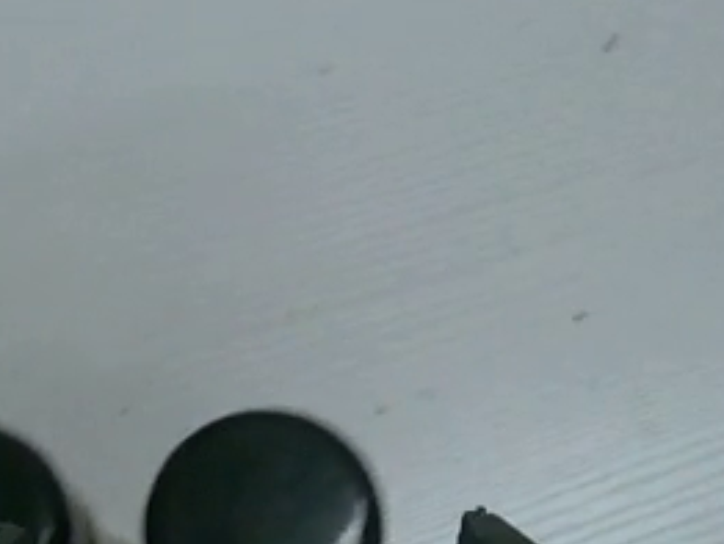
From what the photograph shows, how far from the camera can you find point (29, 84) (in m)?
0.34

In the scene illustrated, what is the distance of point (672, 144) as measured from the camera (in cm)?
32.9

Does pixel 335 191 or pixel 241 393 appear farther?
pixel 335 191

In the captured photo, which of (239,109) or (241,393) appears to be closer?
(241,393)

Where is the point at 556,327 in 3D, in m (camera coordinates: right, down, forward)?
(0.053, 0.016, 0.305)

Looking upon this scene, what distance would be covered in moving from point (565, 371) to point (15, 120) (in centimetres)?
18.1

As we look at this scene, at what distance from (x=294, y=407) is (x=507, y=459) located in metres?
0.06

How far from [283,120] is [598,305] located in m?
0.11

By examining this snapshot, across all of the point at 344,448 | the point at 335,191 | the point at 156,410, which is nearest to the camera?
the point at 344,448

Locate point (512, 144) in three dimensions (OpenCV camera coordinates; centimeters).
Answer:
(4.3, -3.6, 32.9)

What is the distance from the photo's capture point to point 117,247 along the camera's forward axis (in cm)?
31.6

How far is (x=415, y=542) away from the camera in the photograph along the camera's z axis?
0.914 ft

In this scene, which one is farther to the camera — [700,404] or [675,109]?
[675,109]

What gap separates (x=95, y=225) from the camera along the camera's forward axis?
31.9 centimetres

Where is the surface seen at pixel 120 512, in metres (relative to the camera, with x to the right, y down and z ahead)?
(-0.065, 0.064, 0.282)

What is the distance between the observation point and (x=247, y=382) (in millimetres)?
297

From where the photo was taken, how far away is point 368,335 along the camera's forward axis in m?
0.30

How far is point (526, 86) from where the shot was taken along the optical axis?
0.34 m

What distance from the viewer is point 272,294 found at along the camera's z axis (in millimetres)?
309

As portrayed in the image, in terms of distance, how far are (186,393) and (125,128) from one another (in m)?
0.09

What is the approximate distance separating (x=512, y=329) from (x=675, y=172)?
69 millimetres

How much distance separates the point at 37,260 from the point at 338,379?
96 mm

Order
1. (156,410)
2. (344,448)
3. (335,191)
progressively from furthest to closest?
(335,191) → (156,410) → (344,448)
